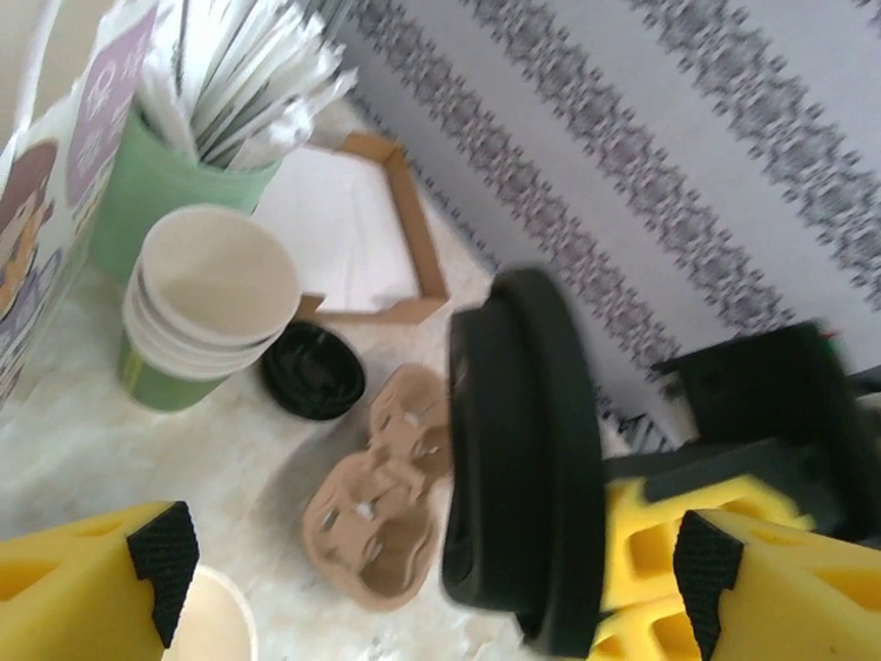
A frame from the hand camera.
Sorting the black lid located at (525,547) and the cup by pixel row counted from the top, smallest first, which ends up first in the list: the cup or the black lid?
the cup
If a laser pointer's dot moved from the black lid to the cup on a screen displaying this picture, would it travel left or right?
left
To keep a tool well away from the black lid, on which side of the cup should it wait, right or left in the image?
left
